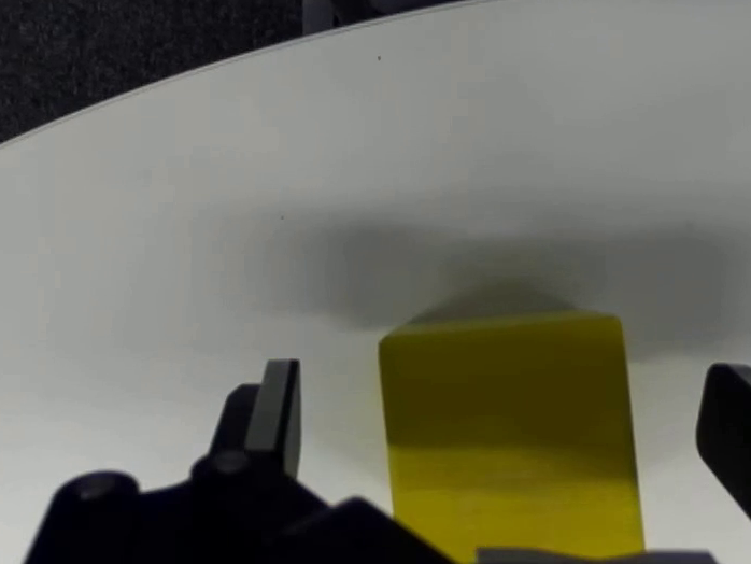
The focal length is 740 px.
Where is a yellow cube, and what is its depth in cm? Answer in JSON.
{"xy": [515, 426], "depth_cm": 15.2}
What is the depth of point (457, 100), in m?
0.20
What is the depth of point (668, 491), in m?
0.19
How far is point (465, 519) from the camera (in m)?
0.15
